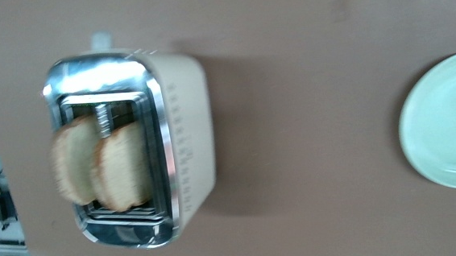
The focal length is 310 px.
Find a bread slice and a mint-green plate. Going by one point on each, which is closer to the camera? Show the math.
Bread slice: at (74, 142), depth ~ 35.6 cm
Mint-green plate: at (447, 120), depth ~ 44.9 cm
Depths: 35.6 < 44.9
Closer: bread slice
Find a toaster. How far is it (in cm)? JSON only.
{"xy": [155, 90], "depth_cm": 34.3}
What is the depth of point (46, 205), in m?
0.66
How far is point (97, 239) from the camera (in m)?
0.42
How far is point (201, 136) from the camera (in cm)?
45.6
